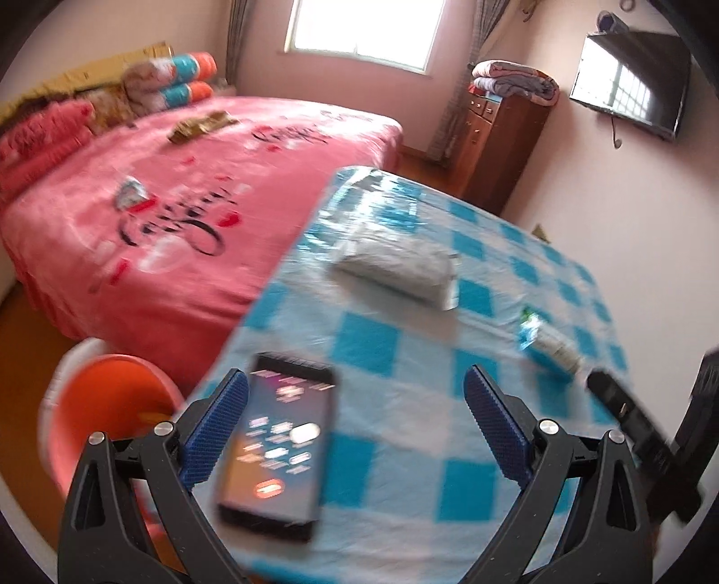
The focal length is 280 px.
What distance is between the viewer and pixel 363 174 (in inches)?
17.94

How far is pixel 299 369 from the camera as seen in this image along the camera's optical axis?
0.199m

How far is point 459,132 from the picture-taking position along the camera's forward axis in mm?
1955

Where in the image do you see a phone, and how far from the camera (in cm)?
[279, 445], 15.7 cm

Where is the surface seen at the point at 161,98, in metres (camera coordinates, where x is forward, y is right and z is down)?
(1.095, -1.246, -1.258)

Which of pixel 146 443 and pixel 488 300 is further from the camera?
pixel 488 300

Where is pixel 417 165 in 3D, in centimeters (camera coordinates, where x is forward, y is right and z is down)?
(225.4, 56.2, -114.8)

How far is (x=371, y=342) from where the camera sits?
0.239 meters

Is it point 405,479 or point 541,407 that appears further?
point 541,407

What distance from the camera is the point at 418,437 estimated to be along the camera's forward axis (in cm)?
18.8

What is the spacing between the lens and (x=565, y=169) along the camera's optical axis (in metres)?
0.925

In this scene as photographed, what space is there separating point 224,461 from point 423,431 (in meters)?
0.149

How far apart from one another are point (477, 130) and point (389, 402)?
75.28 inches

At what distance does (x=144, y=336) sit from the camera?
32.4 cm

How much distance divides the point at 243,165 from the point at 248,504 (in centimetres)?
76.1

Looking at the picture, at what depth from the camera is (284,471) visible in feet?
0.480

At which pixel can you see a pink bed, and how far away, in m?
(180, 202), 0.503 m

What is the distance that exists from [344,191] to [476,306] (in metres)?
0.254

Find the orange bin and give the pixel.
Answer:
(104, 404)

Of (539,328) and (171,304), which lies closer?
(539,328)
